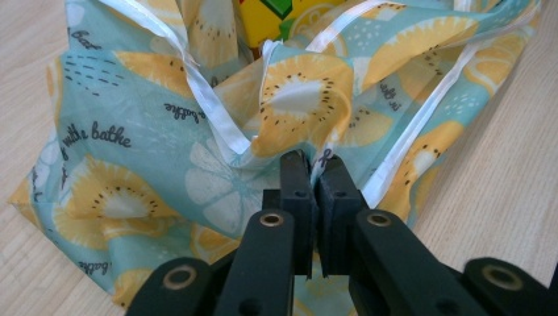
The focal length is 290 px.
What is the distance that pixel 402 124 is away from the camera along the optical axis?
0.139 meters

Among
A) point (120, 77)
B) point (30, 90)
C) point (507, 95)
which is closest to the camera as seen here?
point (120, 77)

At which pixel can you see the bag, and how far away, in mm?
(130, 132), 106 mm

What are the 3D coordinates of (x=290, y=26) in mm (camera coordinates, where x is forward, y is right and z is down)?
(163, 6, -75)

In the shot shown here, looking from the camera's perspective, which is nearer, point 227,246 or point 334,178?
point 334,178

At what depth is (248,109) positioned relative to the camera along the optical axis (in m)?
0.116

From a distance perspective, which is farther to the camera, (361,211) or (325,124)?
(325,124)

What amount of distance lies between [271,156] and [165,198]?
0.151 feet

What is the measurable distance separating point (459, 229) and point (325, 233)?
0.098m

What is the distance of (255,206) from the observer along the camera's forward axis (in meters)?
0.116

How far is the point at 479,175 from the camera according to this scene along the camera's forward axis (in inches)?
5.85

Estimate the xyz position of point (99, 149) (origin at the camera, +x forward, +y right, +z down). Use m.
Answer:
(0.106, -0.067, -0.003)

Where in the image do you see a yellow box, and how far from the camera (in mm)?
[274,16], 154 mm

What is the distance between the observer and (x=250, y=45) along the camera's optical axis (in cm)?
16.3

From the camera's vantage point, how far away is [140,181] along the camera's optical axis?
110 millimetres

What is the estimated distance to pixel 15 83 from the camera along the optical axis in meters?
0.222

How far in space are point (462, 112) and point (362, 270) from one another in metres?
0.106

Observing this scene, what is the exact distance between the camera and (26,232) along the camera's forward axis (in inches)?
6.50

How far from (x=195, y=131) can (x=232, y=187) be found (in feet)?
0.088
